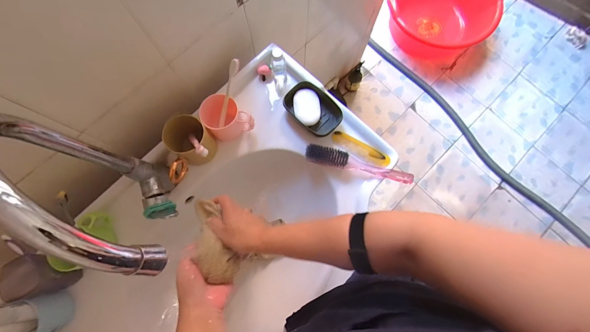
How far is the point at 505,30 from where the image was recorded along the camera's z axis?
1493 millimetres

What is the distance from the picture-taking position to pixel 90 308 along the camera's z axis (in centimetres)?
53.1

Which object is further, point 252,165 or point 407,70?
point 407,70

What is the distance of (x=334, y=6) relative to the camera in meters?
1.077

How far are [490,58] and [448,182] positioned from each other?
2.488 ft

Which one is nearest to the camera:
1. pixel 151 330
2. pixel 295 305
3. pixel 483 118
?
pixel 151 330

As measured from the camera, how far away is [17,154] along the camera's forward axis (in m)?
0.443

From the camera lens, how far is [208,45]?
57.0 cm

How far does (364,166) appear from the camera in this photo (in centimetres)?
57.9

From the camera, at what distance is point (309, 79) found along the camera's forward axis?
23.95 inches

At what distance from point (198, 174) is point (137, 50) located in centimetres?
26.0

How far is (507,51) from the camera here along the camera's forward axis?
1498 millimetres

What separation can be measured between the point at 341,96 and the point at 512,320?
1.359m

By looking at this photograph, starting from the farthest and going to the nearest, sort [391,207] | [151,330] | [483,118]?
[483,118] → [391,207] → [151,330]

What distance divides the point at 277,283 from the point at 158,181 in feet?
1.202

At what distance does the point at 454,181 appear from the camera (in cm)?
138.2

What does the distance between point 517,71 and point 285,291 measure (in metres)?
1.774

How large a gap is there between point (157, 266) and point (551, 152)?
2.194m

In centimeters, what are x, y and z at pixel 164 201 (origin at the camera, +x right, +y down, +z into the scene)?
(-24.6, 6.7, 49.9)

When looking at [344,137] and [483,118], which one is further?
[483,118]

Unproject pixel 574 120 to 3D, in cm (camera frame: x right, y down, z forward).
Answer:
(160.0, -25.9, 150.7)

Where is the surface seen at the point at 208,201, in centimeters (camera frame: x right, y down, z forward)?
(-15.8, 6.5, 47.9)

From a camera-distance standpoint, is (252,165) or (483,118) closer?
(252,165)
